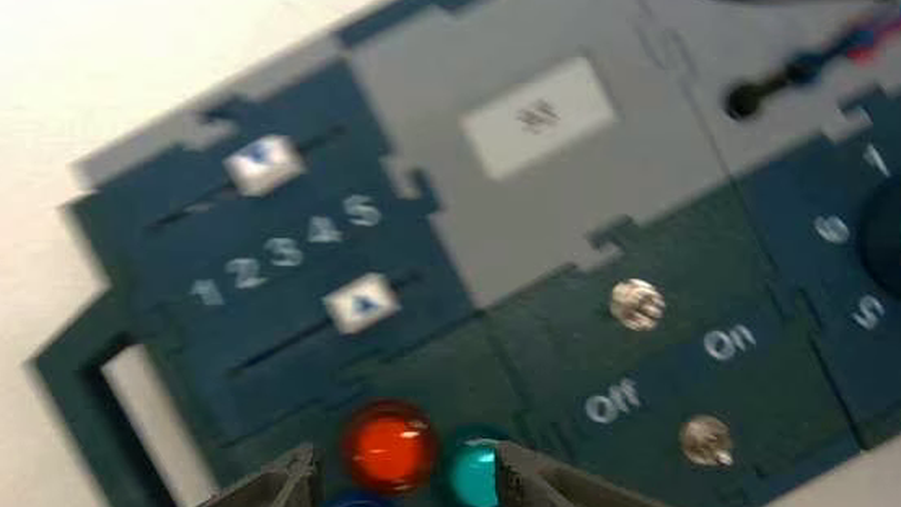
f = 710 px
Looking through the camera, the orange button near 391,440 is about 23.2 centimeters away.
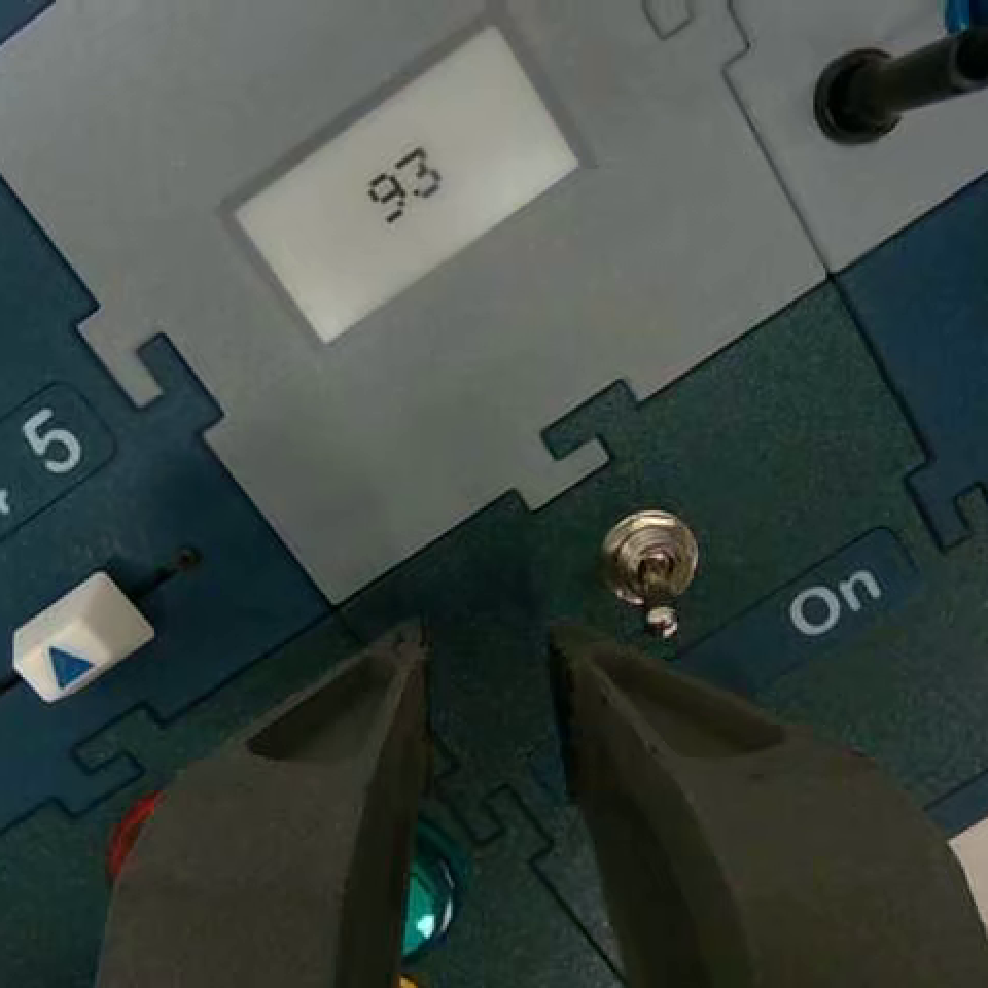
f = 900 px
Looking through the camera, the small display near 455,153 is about 13.4 centimeters away.
